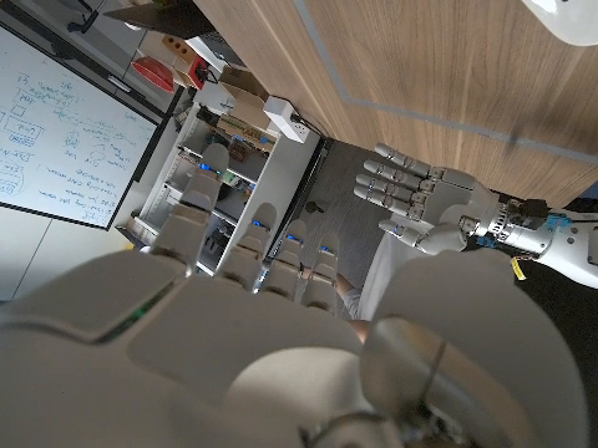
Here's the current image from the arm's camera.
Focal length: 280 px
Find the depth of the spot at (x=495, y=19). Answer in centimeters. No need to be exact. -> 28 cm
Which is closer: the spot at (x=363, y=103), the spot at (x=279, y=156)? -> The spot at (x=363, y=103)
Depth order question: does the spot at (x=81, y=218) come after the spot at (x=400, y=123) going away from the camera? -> Yes
